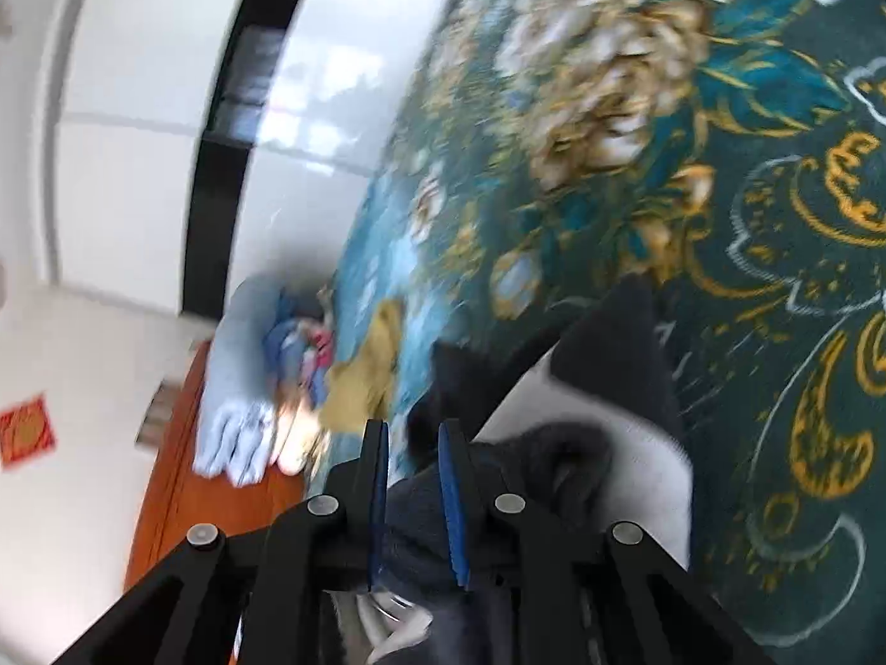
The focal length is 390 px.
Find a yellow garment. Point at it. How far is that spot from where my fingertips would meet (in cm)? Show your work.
Where the fingertips would meet: pixel (410, 438), depth ≈ 12.9 cm
Yellow garment: pixel (360, 385), depth ≈ 64.4 cm
Forward = object depth − fingertip depth = 64.4 − 12.9 = 51.5 cm
Right of the fingertips ≈ -7.9 cm
Down from the fingertips ≈ 5.4 cm
Straight-line distance = √(forward² + right² + down²) = √(51.5² + (-7.9)² + 5.4²) = 52.4 cm
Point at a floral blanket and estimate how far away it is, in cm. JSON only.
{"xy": [674, 86], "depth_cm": 16.8}
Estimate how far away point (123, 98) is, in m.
1.230
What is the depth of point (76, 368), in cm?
144.3
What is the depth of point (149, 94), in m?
1.262
